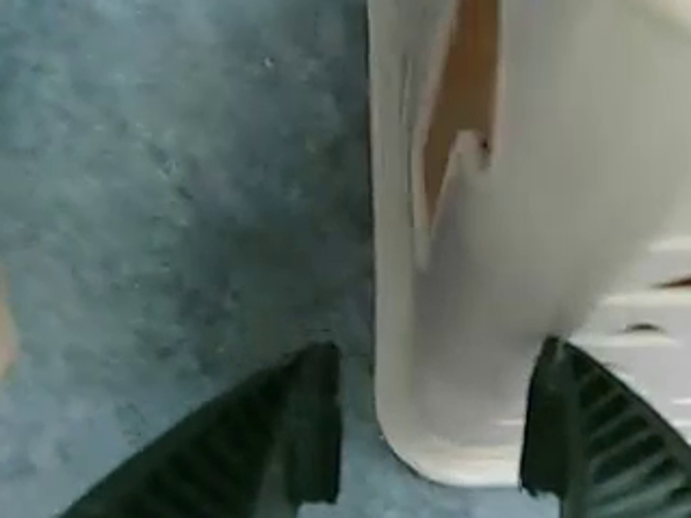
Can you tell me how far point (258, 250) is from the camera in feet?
0.763

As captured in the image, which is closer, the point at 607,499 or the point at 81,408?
the point at 607,499

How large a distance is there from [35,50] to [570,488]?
0.640 feet

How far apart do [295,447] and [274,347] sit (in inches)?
4.18

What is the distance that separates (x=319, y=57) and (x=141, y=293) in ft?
0.258

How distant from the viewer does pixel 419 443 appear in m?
0.213

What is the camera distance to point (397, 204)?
236 mm

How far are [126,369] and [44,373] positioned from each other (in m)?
0.017

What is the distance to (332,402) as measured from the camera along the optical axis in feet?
0.415

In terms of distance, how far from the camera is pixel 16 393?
21.6 centimetres

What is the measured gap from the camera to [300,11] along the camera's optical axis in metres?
0.262

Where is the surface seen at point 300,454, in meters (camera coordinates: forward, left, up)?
(0.119, 0.005, -0.023)

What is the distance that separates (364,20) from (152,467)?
18.2 cm

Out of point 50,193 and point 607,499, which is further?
point 50,193

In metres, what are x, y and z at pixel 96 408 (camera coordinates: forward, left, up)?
(0.215, 0.053, -0.032)

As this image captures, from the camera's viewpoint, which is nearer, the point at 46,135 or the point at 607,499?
the point at 607,499

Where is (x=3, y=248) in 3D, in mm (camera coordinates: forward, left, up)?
(228, 77, 3)

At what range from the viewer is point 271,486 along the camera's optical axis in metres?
0.109

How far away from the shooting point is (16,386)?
0.709ft

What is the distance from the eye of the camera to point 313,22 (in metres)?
0.261

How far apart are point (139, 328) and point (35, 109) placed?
0.208ft
